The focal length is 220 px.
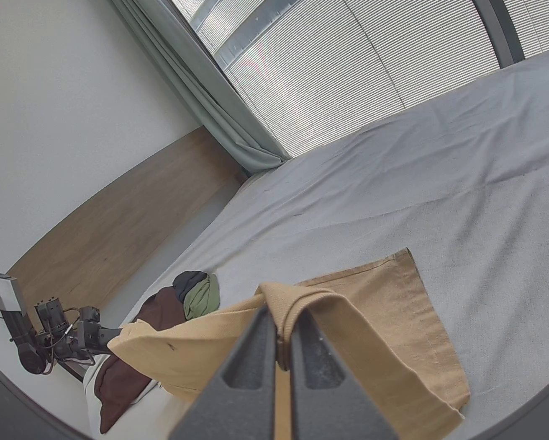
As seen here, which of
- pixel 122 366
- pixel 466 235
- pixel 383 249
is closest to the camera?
pixel 466 235

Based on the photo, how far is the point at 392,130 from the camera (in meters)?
0.689

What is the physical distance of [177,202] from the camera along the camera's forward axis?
1.116 m

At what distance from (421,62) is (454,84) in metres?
0.190

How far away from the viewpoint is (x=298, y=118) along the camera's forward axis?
1.144m

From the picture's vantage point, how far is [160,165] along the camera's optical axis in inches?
42.74

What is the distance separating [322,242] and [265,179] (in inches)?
30.02

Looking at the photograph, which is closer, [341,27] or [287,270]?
[287,270]

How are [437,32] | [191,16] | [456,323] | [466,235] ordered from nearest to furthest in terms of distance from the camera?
[456,323] → [466,235] → [437,32] → [191,16]

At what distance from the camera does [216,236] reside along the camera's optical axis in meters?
0.910

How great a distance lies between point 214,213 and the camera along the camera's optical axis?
1.260 meters

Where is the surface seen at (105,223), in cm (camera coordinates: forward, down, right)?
(84.8, 3.9, -77.0)

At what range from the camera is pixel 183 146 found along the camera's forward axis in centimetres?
119.6

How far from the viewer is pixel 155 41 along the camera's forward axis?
3.113 ft

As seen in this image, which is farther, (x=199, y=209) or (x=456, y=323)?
(x=199, y=209)

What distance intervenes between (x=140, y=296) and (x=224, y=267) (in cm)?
56.6

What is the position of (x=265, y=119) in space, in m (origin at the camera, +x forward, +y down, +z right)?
(1.226, -0.602, -0.059)

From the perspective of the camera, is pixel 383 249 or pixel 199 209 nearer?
pixel 383 249

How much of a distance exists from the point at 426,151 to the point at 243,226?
0.647 metres

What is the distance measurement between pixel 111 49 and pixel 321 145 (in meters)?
1.471

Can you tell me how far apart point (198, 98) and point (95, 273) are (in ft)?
3.473

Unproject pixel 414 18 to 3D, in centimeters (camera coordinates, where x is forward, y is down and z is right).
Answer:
(58.9, -85.9, 62.0)

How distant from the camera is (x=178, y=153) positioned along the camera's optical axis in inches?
45.97
